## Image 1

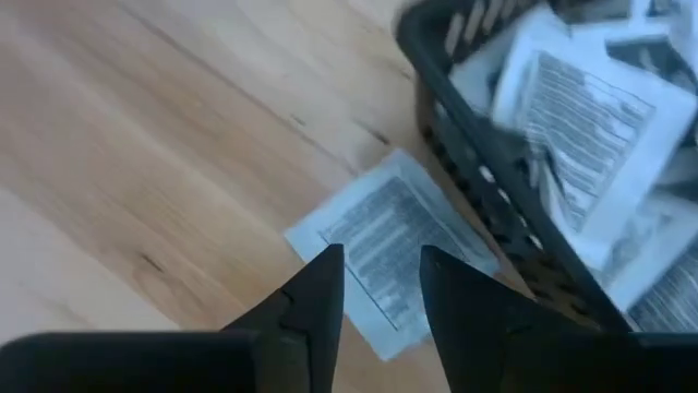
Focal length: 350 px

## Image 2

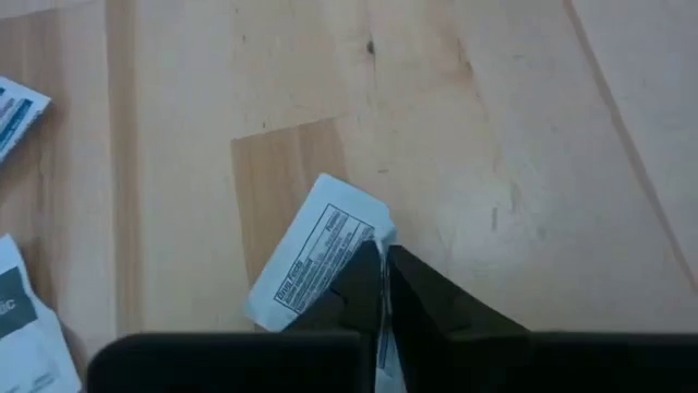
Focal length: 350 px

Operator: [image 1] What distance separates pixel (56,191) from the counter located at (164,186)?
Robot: Looks like 0.037 metres.
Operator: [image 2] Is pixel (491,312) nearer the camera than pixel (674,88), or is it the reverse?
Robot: I'd say pixel (491,312).
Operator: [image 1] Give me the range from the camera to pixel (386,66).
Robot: It's about 0.138 metres away.
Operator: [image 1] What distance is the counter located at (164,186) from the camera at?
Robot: 0.125 metres, roughly.
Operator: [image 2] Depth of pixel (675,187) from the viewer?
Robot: 0.113 metres, roughly.
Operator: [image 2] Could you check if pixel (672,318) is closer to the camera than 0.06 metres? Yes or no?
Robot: No.
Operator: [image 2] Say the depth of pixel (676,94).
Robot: It's about 0.120 metres away.
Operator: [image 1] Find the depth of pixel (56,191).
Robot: I'd estimate 0.123 metres.
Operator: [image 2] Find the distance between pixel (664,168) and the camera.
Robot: 0.115 metres from the camera.
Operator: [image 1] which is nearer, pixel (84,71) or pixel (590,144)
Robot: Pixel (590,144), I think.
